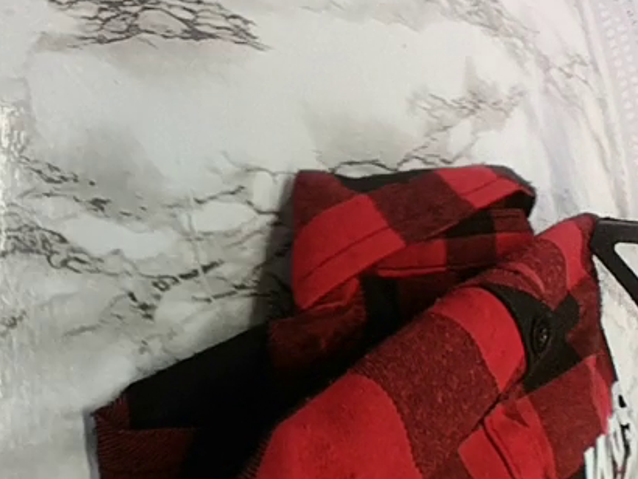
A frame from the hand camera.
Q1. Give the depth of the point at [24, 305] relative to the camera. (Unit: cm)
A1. 10.6 cm.

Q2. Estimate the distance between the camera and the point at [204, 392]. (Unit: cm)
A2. 12.2 cm.

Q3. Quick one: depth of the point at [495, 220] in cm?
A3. 19.4 cm.

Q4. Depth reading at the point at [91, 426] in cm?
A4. 11.1 cm.

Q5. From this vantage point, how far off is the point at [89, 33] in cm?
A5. 12.5 cm.

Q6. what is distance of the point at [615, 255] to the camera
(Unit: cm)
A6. 25.2 cm.

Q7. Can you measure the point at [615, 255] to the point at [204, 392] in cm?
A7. 23.0 cm.

